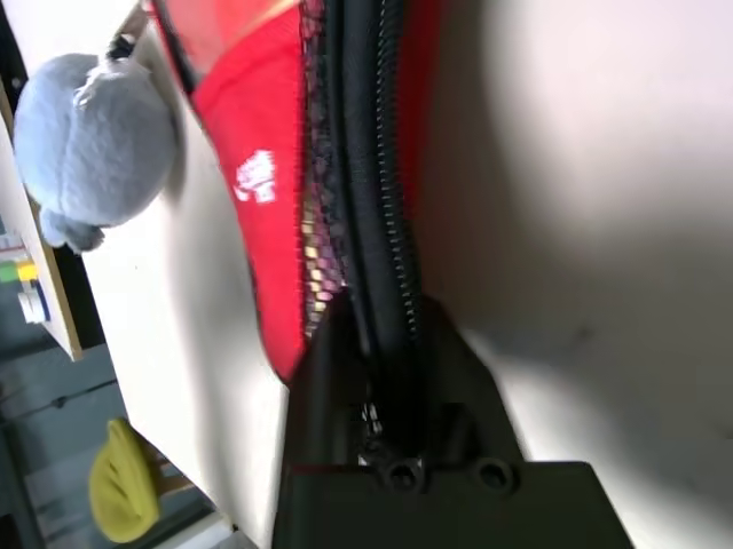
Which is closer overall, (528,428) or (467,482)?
(467,482)

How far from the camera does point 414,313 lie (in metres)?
0.102

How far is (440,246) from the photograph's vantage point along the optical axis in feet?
0.471

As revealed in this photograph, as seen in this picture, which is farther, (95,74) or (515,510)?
(95,74)

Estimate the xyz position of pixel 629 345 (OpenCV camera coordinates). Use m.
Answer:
(0.065, 0.017, 0.108)

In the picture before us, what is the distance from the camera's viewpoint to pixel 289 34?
11.9 centimetres

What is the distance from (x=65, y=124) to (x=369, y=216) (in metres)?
0.208

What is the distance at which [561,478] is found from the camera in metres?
0.063

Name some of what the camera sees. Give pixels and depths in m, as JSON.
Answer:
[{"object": "black zipper edging", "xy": [376, 195], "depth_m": 0.101}]

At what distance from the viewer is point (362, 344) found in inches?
4.07

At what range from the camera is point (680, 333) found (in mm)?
98

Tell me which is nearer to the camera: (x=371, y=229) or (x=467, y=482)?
(x=467, y=482)

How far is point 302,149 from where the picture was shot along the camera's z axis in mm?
126

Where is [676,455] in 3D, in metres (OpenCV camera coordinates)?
(0.076, 0.044, 0.107)

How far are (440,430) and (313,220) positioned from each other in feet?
0.232

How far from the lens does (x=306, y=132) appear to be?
12.4 centimetres

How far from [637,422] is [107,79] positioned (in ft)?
0.885

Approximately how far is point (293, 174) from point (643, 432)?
0.378 ft
